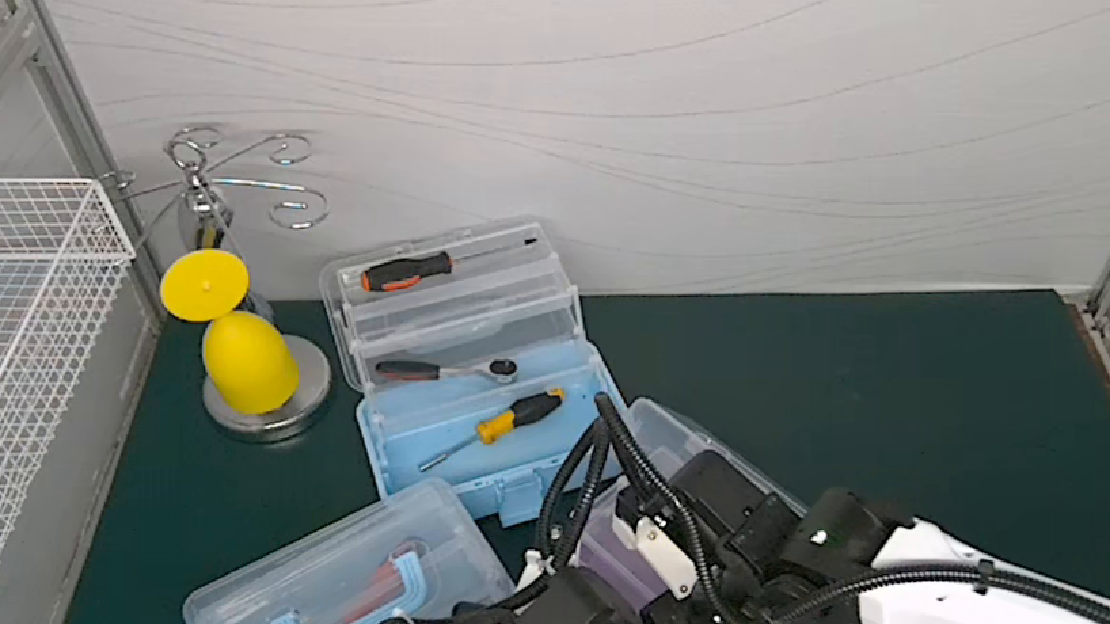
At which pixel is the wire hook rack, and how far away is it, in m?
(208, 185), 0.918 m
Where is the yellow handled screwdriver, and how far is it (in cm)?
(523, 411), 109.0 cm
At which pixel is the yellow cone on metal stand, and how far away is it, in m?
(258, 379), 0.964 m
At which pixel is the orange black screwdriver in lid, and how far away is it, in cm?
(386, 277), 104.1 cm
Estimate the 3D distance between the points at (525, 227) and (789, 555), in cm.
64.4
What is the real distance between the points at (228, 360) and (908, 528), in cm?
65.3
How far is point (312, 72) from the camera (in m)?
1.03
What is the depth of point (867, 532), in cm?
58.5
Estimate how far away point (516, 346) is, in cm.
110.0
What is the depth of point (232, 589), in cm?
84.7
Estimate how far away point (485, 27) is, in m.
0.98
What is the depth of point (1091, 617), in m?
0.50
